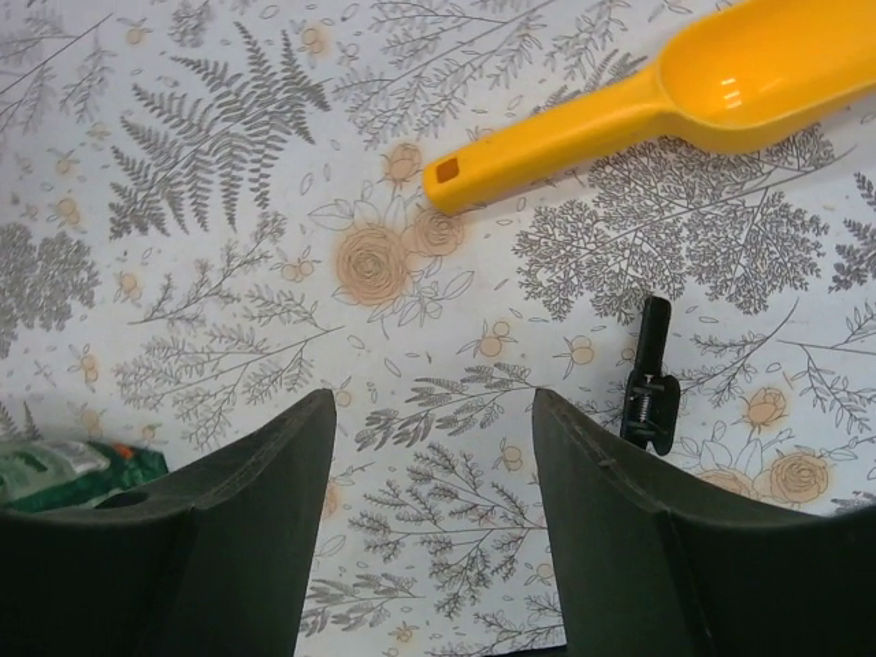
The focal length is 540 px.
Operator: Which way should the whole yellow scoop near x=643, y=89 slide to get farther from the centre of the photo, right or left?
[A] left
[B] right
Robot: [B] right
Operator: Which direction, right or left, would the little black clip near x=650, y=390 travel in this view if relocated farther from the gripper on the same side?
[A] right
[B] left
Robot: [A] right
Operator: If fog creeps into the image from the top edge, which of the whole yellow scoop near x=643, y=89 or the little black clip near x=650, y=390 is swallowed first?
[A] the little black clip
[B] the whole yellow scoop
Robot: [B] the whole yellow scoop
